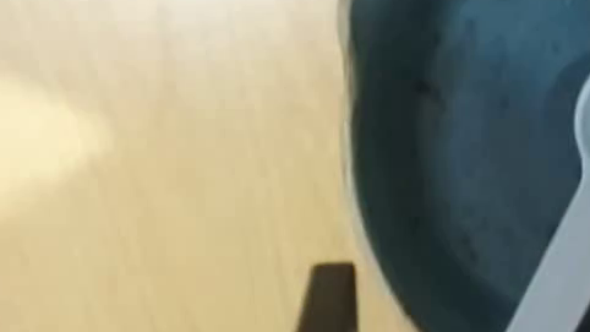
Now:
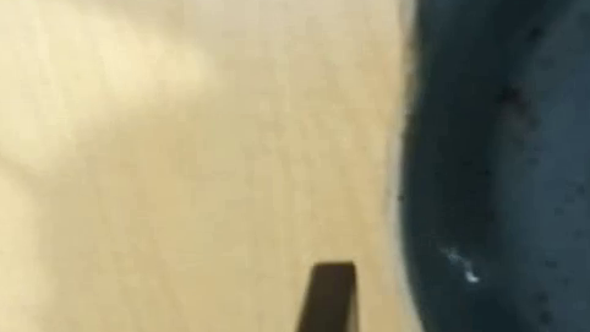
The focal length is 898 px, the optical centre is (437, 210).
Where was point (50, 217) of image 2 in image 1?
[73, 244]
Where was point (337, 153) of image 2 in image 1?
[302, 154]
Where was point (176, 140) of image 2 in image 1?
[174, 163]
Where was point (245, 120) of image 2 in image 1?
[228, 139]
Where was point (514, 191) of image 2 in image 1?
[437, 158]
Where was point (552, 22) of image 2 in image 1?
[446, 29]
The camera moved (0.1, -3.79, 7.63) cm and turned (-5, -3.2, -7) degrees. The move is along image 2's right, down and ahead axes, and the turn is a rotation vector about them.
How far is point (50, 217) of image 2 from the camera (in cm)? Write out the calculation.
In image 1: (73, 244)
Lens distortion: small
Corrected for the turn = (73, 244) rotated by (5, 3.2, 7) degrees = (133, 125)
Shift in y = 125 - 217 = -92 px
Pixels from centre = 125 - 210 = -85 px
Depth = (focal length · move down - pixels from centre · move ahead) / shift = (898 · (-3.79) - (-85) · 7.63) / (-92) = (-3403.42 - (-648.55)) / (-92) = -2754.87 / (-92) = 29.9 cm
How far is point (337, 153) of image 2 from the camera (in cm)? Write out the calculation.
In image 1: (302, 154)
Lens distortion: small
Corrected for the turn = (302, 154) rotated by (5, 3.2, 7) degrees = (364, 62)
Shift in y = 62 - 153 = -91 px
Pixels from centre = 62 - 210 = -148 px
Depth = (focal length · move down - pixels from centre · move ahead) / shift = (898 · (-3.79) - (-148) · 7.63) / (-91) = (-3403.42 - (-1129.24)) / (-91) = -2274.18 / (-91) = 25.0 cm
